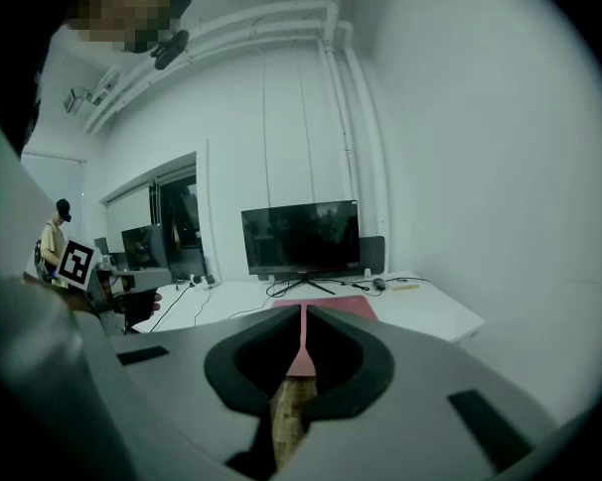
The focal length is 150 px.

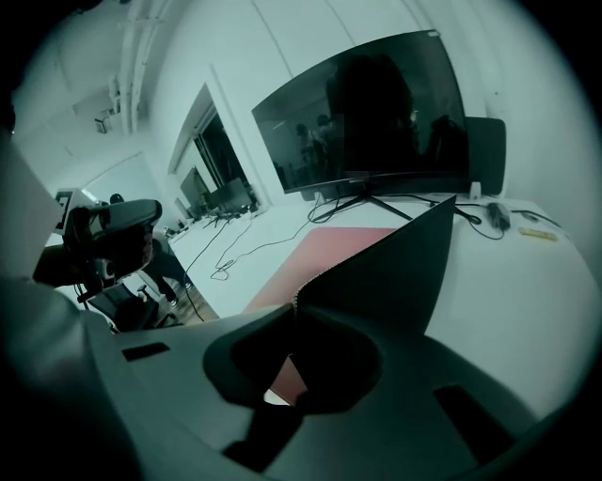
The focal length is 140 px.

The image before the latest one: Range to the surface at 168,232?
136.4 cm.

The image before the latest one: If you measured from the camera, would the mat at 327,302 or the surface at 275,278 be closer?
The mat at 327,302.

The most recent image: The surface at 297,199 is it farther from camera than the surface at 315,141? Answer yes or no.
Yes.

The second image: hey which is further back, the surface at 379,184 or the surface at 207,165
The surface at 207,165.

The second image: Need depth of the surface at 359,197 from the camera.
49.2 cm.

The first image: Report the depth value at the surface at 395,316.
50.5 cm.

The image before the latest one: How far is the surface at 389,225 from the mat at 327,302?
61.4 cm.

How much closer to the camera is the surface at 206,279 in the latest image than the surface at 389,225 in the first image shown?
41.9 cm.

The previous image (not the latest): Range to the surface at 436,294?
56.8 cm.

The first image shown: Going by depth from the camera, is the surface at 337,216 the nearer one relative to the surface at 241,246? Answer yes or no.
Yes.

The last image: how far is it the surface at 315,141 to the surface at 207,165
163.0 cm.

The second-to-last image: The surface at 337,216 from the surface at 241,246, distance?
72.1 cm.

